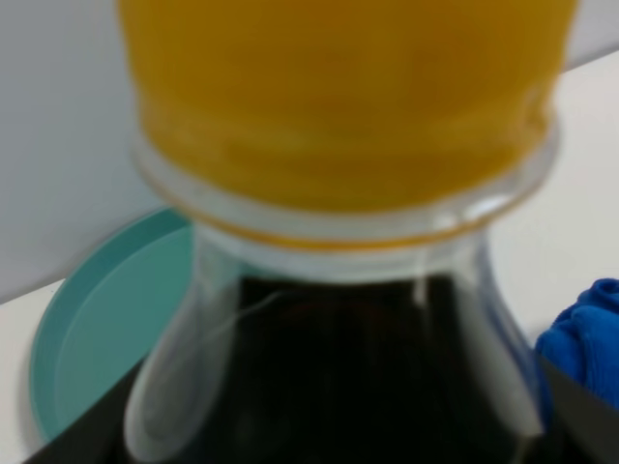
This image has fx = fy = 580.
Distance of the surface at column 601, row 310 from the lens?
roughly 21.7 cm
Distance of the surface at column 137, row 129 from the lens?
roughly 32.8 cm
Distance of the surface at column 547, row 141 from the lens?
roughly 45.4 cm
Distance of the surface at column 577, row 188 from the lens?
roughly 39.2 cm
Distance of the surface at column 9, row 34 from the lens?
roughly 25.5 cm
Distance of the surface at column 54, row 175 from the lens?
roughly 30.5 cm
